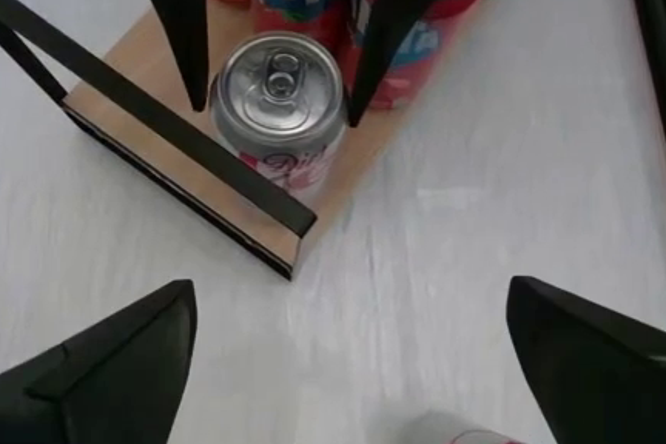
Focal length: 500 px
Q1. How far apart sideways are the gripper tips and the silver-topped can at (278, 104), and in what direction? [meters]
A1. 0.022 m left

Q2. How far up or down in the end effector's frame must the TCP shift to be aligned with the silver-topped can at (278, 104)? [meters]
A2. 0.029 m up

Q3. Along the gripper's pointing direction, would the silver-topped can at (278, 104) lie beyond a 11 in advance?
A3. No

